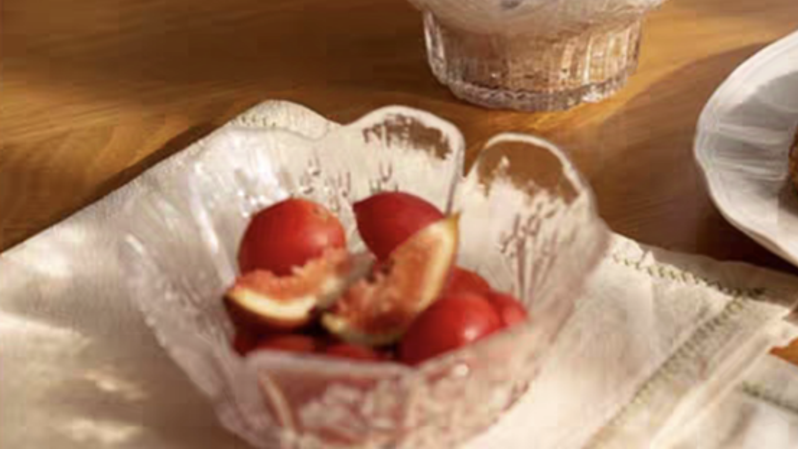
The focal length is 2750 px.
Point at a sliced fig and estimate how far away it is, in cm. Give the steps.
Pixel: (396, 288)
Endpoints: (341, 338), (458, 230)
Span in pixels = sqrt((458 - 341)**2 + (338 - 230)**2) = 159 px
Real span ~ 4.1 cm
Depth = focal length * real span / span in pixels = 2750 * 4.1 / 159 = 70.9 cm
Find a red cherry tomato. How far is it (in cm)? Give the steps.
Pixel: (289, 236)
Endpoints: (238, 253), (338, 220)
Span in pixels = sqrt((338 - 238)**2 + (253 - 220)**2) = 105 px
Real span ~ 2.8 cm
Depth = focal length * real span / span in pixels = 2750 * 2.8 / 105 = 73.3 cm
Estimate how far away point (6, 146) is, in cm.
87.4
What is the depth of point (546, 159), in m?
0.772
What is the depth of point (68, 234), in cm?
80.7
